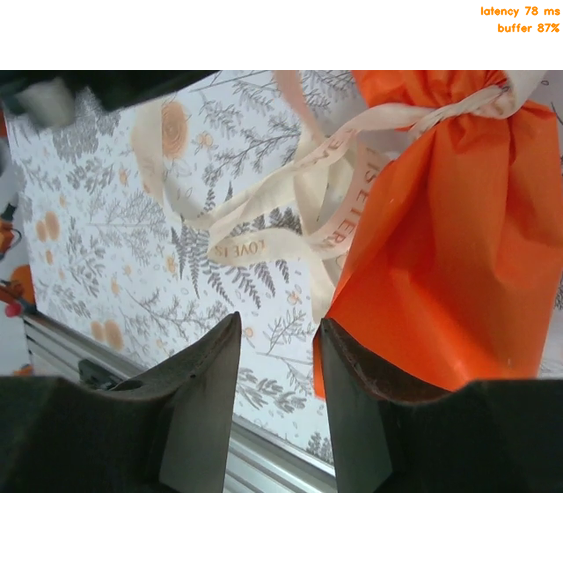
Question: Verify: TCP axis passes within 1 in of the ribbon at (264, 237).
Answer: No.

